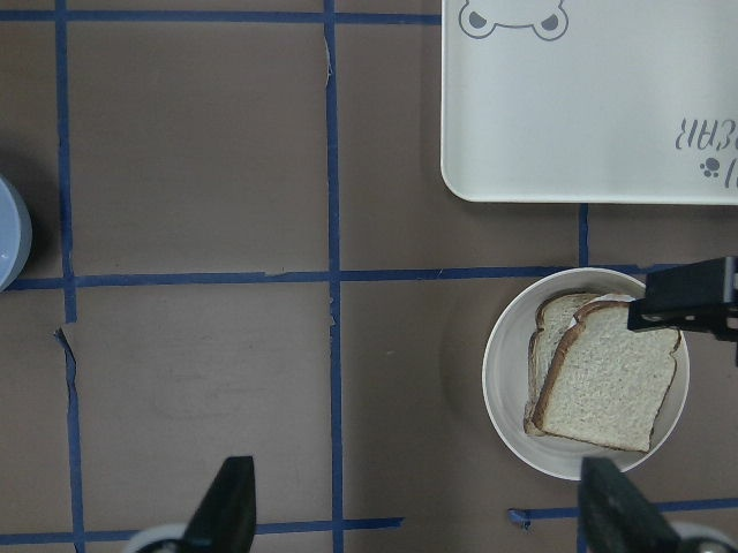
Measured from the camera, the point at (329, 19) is 49.3 centimetres away.
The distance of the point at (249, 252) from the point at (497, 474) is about 32.0 centimetres.
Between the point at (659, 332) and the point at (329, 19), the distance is 41.3 centimetres.
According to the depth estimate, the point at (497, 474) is 52.2 centimetres from the camera.
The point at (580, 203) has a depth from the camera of 51.7 centimetres.
